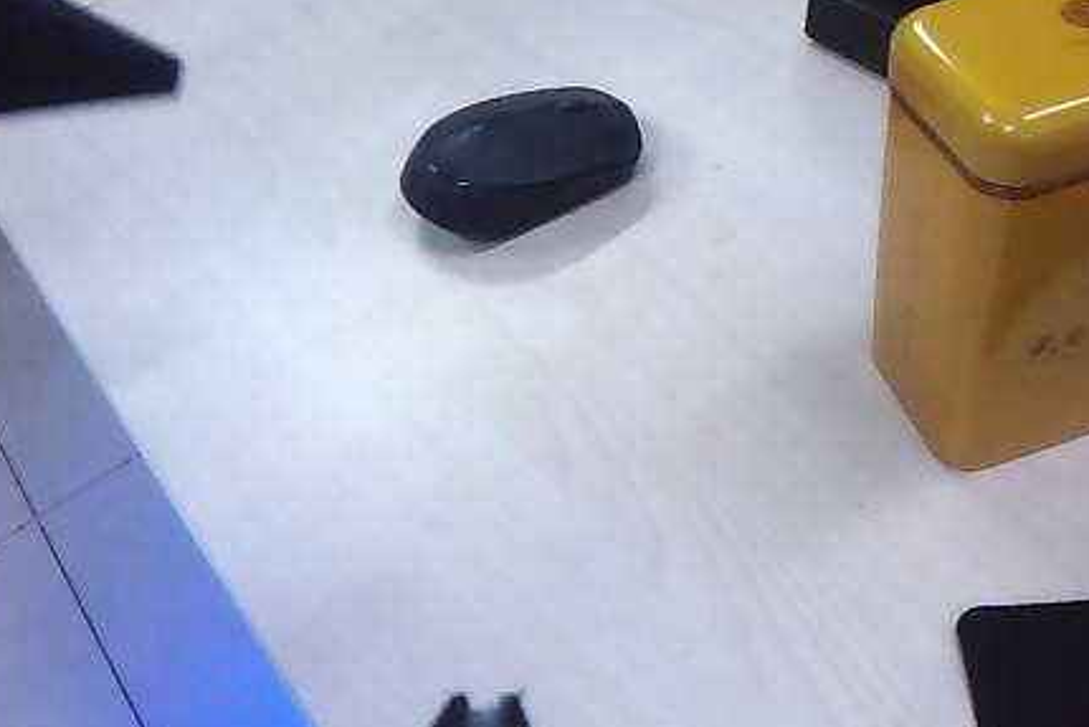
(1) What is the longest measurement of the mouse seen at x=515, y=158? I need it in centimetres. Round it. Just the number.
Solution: 9
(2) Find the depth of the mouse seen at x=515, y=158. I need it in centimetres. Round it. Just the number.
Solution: 44
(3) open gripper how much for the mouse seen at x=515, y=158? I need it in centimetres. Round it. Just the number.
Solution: 5
